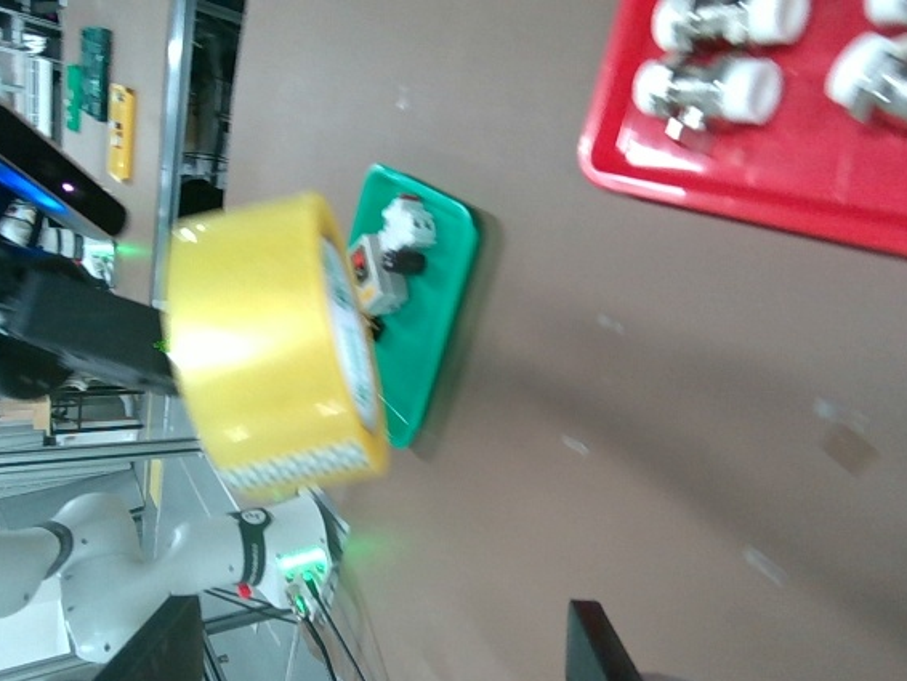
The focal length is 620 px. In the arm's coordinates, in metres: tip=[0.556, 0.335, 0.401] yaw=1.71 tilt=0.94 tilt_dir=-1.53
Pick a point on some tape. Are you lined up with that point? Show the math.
Tape: at (265, 340)
Going straight down, the gripper lands at: (904, 459)
Gap right in the image ≈ -0.042 m
Gap up in the image ≈ 0.074 m
Image right, in the arm's axes = (cos(yaw), sin(yaw)) = (cos(1.71), sin(1.71)) = (-0.139, 0.990)
Image up, in the arm's axes = (-sin(yaw), cos(yaw)) = (-0.990, -0.139)
Move = gap right · image right + gap up · image up = -0.042 · (-0.139, 0.990) + 0.074 · (-0.990, -0.139) = (-0.067, -0.052) m
New position = tip + move = (0.556, 0.335) + (-0.067, -0.052) = (0.489, 0.283) m
Distance to move = √((-0.067)² + (-0.052)²) = 0.085 m
Lined up (within 0.02 m)? 0.085 ≥ 0.02, so no
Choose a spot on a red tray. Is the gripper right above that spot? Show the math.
Red tray: at (821, 175)
Going straight down, the gripper lands at: (904, 459)
Gap right in the image ≈ -0.048 m
Gap up in the image ≈ 0.196 m
Image right, in the arm's axes = (cos(yaw), sin(yaw)) = (cos(1.71), sin(1.71)) = (-0.139, 0.990)
Image up, in the arm's axes = (-sin(yaw), cos(yaw)) = (-0.990, -0.139)
Move = gap right · image right + gap up · image up = -0.048 · (-0.139, 0.990) + 0.196 · (-0.990, -0.139) = (-0.187, -0.075) m
New position = tip + move = (0.556, 0.335) + (-0.187, -0.075) = (0.369, 0.260) m
Distance to move = √((-0.187)² + (-0.075)²) = 0.201 m
Lined up (within 0.02 m)? 0.201 ≥ 0.02, so no
